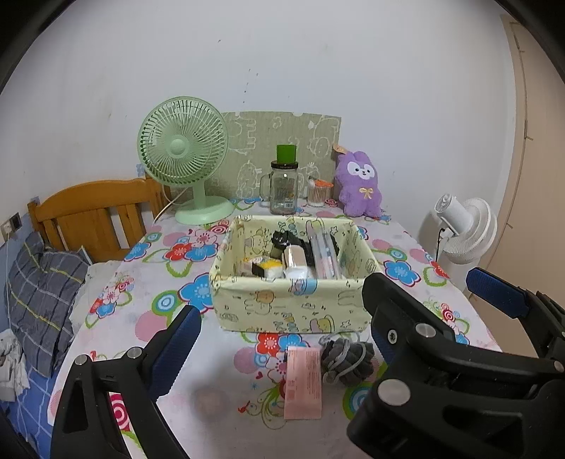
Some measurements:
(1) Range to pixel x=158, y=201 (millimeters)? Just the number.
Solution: 618
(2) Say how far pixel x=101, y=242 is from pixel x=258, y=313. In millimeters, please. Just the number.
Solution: 871
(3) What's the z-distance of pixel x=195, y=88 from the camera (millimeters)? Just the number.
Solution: 484
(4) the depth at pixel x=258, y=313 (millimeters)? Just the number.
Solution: 240
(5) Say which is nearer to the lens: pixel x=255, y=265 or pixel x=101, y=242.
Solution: pixel x=255, y=265
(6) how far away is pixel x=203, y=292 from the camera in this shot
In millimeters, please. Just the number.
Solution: 326
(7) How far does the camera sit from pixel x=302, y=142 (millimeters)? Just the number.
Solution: 619
